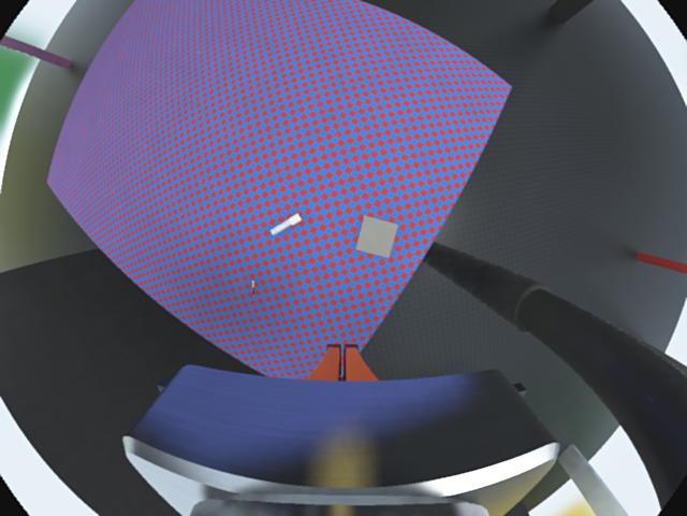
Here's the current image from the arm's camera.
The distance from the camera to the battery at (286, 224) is 0.322 m.
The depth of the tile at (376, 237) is 0.329 m.
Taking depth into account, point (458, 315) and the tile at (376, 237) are 0.881 m apart.
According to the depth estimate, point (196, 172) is 0.321 m from the camera.
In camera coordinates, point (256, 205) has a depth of 0.329 m.
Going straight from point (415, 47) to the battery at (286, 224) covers 0.335 m.
